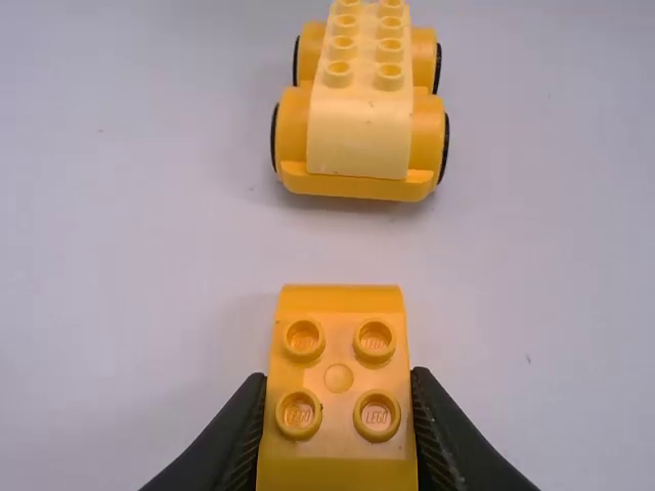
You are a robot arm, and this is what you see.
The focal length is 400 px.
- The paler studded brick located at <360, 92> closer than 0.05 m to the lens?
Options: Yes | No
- No
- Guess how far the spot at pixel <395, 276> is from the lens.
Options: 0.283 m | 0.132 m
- 0.132 m
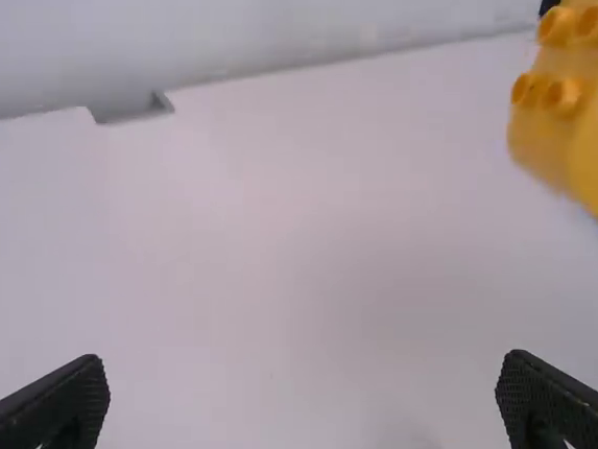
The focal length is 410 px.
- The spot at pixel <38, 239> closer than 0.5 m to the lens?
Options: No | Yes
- Yes
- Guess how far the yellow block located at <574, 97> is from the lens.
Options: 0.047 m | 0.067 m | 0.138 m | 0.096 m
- 0.096 m
